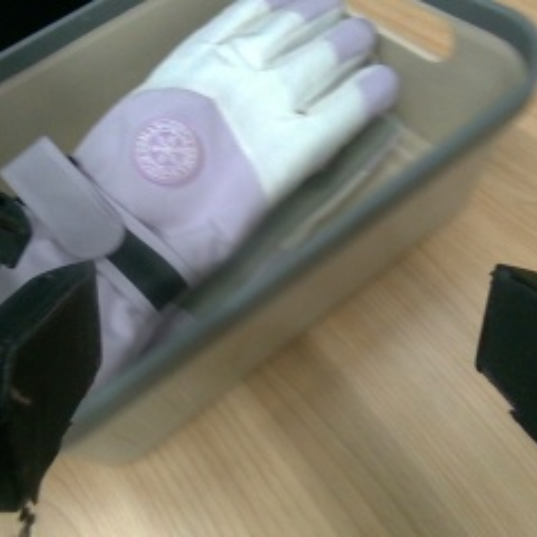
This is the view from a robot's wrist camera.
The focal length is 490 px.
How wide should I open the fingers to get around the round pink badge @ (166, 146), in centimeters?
It measures about 2.8 centimeters.

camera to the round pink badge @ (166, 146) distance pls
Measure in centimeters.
21.1 centimeters or so.

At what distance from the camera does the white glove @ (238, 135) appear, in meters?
It's roughly 0.217 meters from the lens.

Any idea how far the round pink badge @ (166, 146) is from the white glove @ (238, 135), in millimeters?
Somewhere around 32 millimeters.

